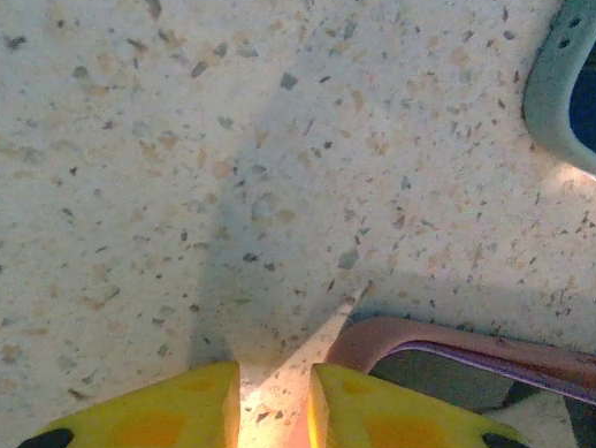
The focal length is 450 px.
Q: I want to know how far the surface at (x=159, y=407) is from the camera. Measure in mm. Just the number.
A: 69
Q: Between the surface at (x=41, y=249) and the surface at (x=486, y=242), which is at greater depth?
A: surface at (x=486, y=242)
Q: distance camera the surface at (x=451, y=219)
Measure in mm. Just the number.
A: 106
